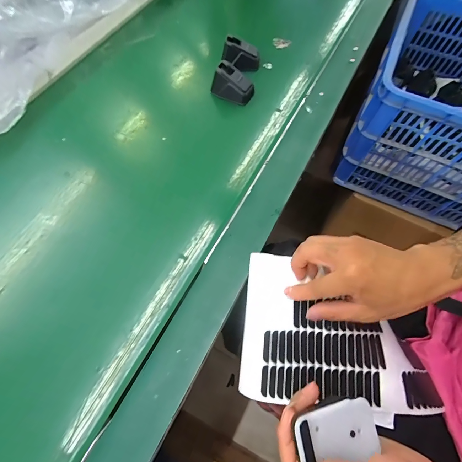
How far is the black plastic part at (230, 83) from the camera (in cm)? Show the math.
Opposite edges: (214, 72), (252, 96)
Actual size ≈ 7.4 cm
Apparent size = √((252 − 214)² + (96 − 72)²) = 45 px
Focal length ≈ 260 px
Depth = focal length × actual size / apparent size = 260 × 7.4 / 45 = 42.8 cm
